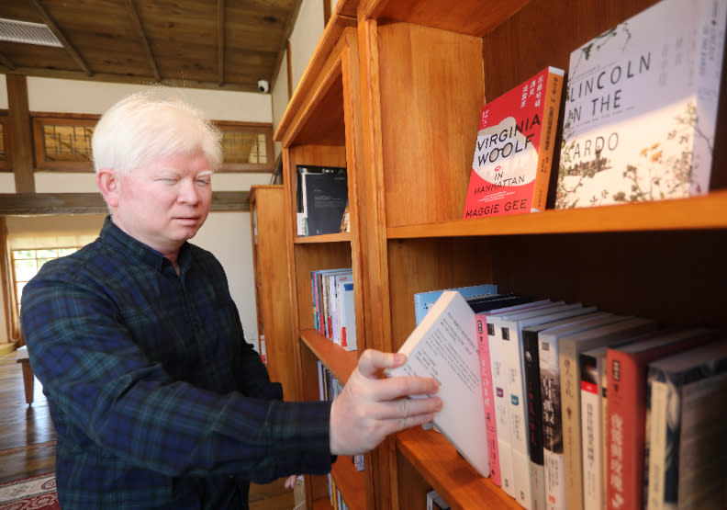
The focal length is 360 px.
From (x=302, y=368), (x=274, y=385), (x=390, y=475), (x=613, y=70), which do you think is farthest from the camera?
(x=302, y=368)

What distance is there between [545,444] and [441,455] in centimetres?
25

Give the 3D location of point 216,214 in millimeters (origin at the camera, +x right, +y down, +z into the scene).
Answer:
(-1870, -513, 4520)

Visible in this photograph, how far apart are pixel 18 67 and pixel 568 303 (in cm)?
565

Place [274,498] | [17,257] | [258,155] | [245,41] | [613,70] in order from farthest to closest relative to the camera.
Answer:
1. [17,257]
2. [258,155]
3. [245,41]
4. [274,498]
5. [613,70]

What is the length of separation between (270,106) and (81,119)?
6.95 feet

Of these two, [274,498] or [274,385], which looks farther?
[274,498]

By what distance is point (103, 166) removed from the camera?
0.86 m

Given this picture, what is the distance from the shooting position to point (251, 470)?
1.71 ft

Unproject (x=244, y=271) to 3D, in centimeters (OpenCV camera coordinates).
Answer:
(-155, 22, 465)

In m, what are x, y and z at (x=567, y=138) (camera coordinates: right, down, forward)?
(0.33, -0.19, 0.57)

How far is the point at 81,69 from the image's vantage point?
396 centimetres

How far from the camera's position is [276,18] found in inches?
121

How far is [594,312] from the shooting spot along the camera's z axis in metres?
0.61

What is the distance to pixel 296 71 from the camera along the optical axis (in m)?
3.00

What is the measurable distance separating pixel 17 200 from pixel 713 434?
5.66m

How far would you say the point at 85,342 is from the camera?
0.61m

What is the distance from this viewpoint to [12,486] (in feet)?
7.90

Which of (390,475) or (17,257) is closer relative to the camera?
(390,475)

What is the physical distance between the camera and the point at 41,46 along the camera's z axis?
3.53m

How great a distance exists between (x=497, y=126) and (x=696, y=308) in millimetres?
449

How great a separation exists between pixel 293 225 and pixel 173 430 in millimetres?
1159

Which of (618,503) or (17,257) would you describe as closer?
(618,503)
